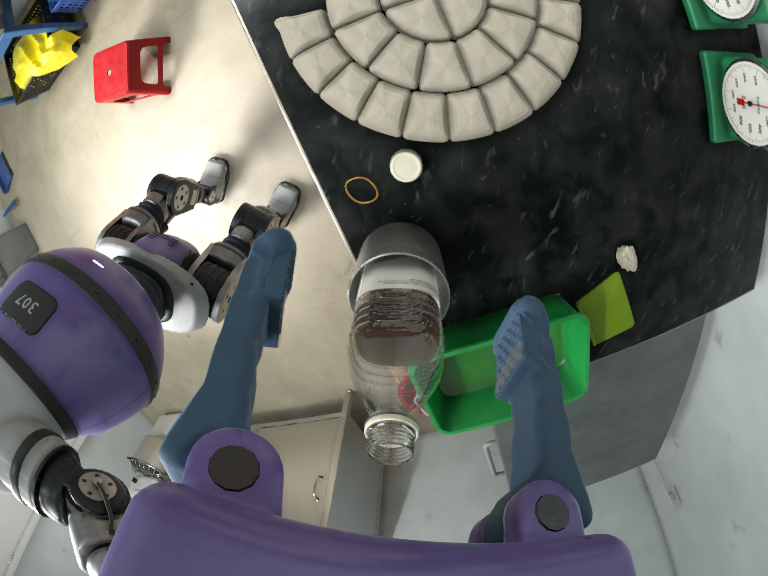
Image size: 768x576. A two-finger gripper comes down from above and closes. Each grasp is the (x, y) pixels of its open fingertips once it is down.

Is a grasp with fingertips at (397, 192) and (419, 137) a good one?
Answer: No

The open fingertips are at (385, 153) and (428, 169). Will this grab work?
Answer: Yes

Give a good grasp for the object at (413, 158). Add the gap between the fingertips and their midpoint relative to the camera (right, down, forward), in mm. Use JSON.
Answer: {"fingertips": [[381, 164], [430, 165]], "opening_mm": 55, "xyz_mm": [25, -140, 366]}

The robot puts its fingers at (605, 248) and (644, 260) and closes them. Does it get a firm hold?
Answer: Yes

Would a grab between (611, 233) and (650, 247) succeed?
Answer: No

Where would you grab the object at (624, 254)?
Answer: [[611, 264], [637, 249]]

